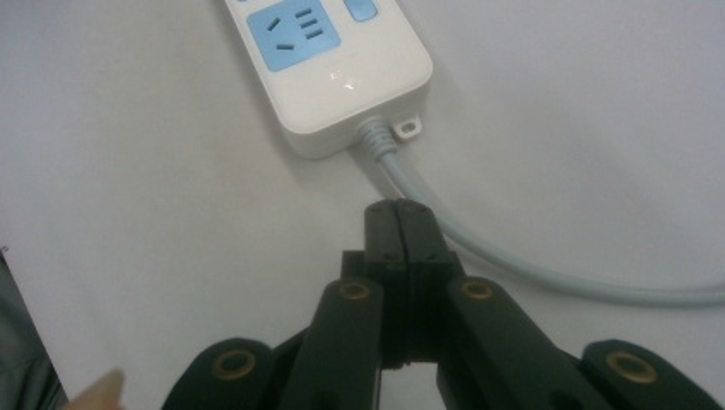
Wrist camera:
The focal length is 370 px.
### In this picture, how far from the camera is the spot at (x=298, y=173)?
approximately 0.176 meters

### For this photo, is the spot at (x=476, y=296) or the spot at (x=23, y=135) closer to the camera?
the spot at (x=476, y=296)

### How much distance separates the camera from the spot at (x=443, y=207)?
approximately 0.170 meters

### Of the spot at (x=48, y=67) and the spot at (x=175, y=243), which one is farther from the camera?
the spot at (x=48, y=67)

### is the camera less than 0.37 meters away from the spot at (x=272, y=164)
yep

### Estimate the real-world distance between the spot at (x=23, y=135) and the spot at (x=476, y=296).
approximately 0.229 meters

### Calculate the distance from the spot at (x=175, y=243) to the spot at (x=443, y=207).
approximately 0.123 meters

